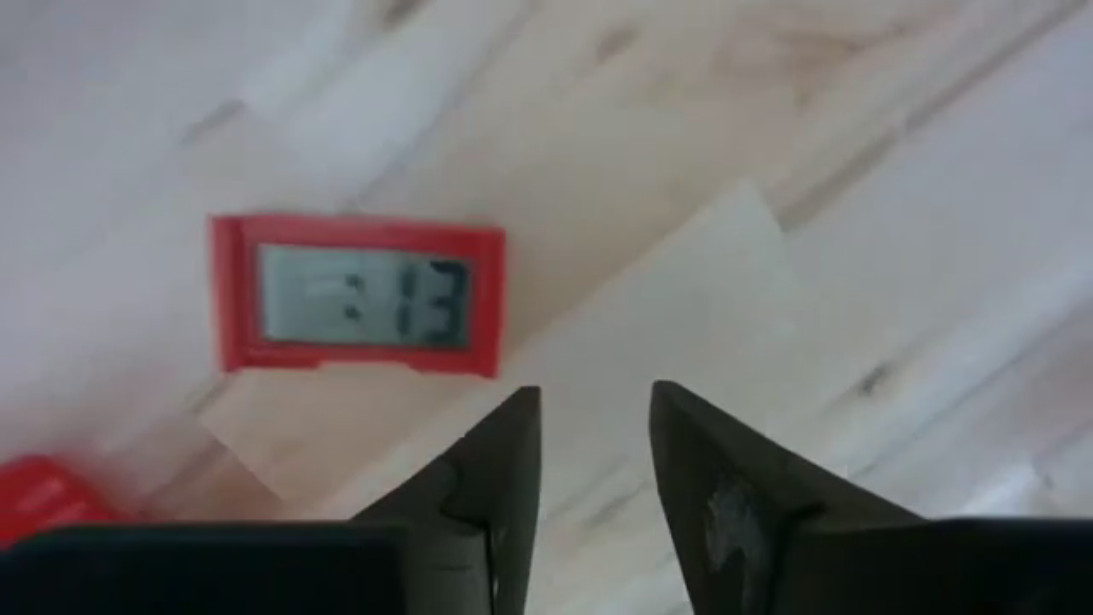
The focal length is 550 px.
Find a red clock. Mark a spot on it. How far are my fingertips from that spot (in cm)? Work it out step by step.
Where the fingertips would meet: pixel (601, 409), depth ≈ 11.0 cm
Red clock: pixel (344, 287), depth ≈ 12.6 cm
Ahead = object depth − fingertip depth = 12.6 − 11.0 = 1.6 cm
Right of the fingertips ≈ -5.7 cm
Down from the fingertips ≈ -2.5 cm
Total distance = √(ahead² + right² + down²) = √(1.6² + (-5.7)² + (-2.5)²) = 6.4 cm
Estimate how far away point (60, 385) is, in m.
0.133
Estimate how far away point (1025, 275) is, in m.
0.159
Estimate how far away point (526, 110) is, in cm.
13.2
